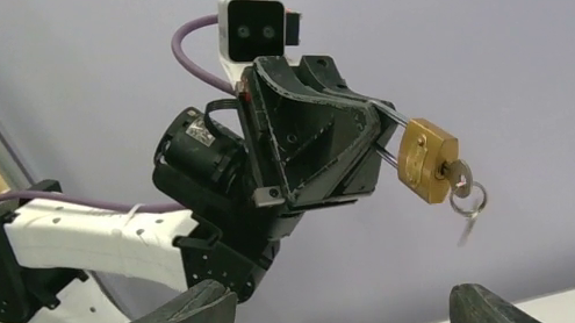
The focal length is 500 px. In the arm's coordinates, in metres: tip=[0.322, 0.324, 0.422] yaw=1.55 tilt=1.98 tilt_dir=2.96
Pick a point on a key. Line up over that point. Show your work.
Key: pixel (458, 171)
Going straight down, the gripper lands: below the picture
Error right in the picture ≈ 0.050 m
Error up in the picture ≈ 0.070 m
Picture right, in the arm's axes = (cos(yaw), sin(yaw)) = (cos(1.55), sin(1.55)) = (0.021, 1.000)
Picture up, in the arm's axes = (-sin(yaw), cos(yaw)) = (-1.000, 0.021)
Move = error right × picture right + error up × picture up = 0.050 × (0.021, 1.000) + 0.070 × (-1.000, 0.021) = (-0.069, 0.051) m
Target = tip + move = (0.322, 0.324) + (-0.069, 0.051) = (0.253, 0.375) m
Distance to move = √((-0.069)² + 0.051²) = 0.086 m
Lined up before the move (within 0.02 m)? 0.086 ≥ 0.02, so no
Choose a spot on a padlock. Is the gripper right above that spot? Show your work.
Padlock: pixel (426, 160)
Going straight down, the gripper lands: below the picture
Error right in the picture ≈ 0.039 m
Error up in the picture ≈ 0.072 m
Picture right, in the arm's axes = (cos(yaw), sin(yaw)) = (cos(1.55), sin(1.55)) = (0.021, 1.000)
Picture up, in the arm's axes = (-sin(yaw), cos(yaw)) = (-1.000, 0.021)
Move = error right × picture right + error up × picture up = 0.039 × (0.021, 1.000) + 0.072 × (-1.000, 0.021) = (-0.071, 0.041) m
Target = tip + move = (0.322, 0.324) + (-0.071, 0.041) = (0.251, 0.365) m
Distance to move = √((-0.071)² + 0.041²) = 0.082 m
Lined up (within 0.02 m)? 0.082 ≥ 0.02, so no
